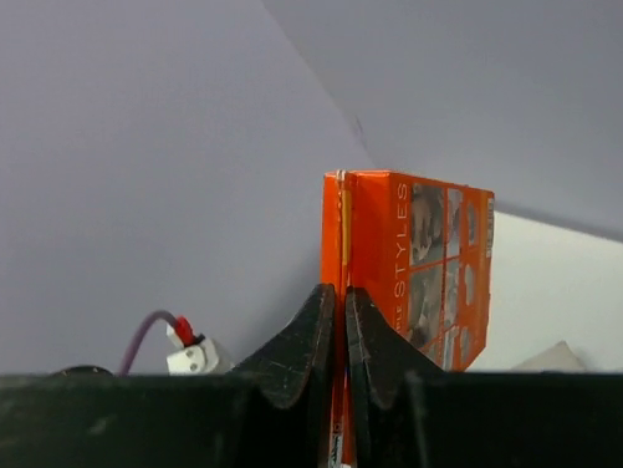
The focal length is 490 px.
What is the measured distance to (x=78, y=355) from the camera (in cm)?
77.3

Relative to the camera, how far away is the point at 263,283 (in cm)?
92.5

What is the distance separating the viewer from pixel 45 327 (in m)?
0.738

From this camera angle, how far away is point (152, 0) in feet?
2.340

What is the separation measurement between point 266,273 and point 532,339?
1.587ft

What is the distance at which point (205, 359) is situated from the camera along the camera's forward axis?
407 millimetres

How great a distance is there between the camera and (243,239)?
883 mm

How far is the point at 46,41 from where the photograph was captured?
0.660 m

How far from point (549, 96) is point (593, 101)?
0.049m

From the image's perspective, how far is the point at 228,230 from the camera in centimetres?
86.4

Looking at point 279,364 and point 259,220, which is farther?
point 259,220

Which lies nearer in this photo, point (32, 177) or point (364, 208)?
point (364, 208)

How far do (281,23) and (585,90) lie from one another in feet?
1.655

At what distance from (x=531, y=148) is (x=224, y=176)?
0.485m

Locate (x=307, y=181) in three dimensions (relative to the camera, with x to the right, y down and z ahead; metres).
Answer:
(-0.006, -0.100, 0.929)

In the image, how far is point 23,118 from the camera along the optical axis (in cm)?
66.5

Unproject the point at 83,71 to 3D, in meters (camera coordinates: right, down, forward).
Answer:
(-0.314, -0.225, 0.690)

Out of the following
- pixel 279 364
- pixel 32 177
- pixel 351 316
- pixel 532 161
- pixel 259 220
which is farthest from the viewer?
pixel 259 220

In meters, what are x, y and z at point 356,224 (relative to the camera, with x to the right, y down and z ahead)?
(0.014, -0.003, 0.151)

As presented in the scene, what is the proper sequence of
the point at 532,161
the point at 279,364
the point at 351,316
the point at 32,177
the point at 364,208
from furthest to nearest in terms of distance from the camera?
the point at 32,177 → the point at 532,161 → the point at 364,208 → the point at 351,316 → the point at 279,364

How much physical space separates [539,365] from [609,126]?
0.927 feet

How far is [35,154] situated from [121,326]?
290 mm

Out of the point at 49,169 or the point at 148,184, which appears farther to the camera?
the point at 148,184
